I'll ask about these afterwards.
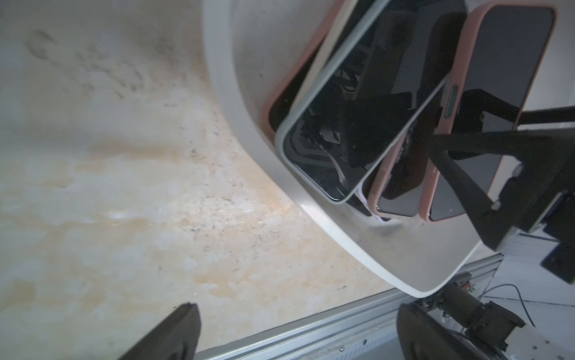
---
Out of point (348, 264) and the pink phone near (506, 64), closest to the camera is the pink phone near (506, 64).
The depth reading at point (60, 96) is twelve centimetres.
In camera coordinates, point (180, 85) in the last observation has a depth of fourteen centimetres.
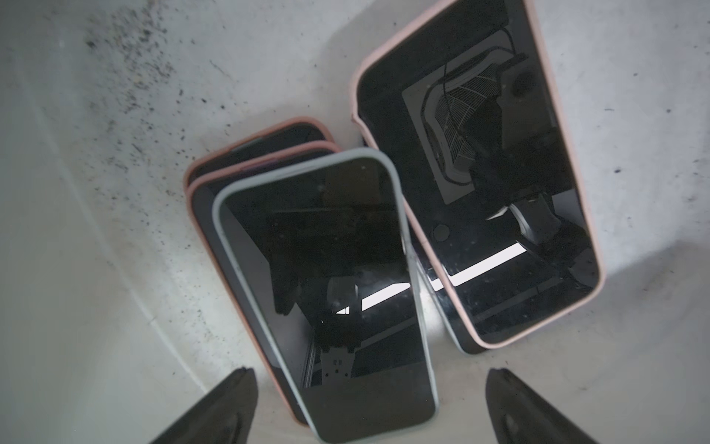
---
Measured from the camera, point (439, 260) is thirteen centimetres away.
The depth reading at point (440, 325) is sixteen centimetres.
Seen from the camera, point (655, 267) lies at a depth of fifteen centimetres.
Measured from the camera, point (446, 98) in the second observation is ten centimetres away.
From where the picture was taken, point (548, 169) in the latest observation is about eleven centimetres away.
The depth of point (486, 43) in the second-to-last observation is fourteen centimetres.
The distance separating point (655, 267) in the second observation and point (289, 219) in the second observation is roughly twenty-one centimetres.
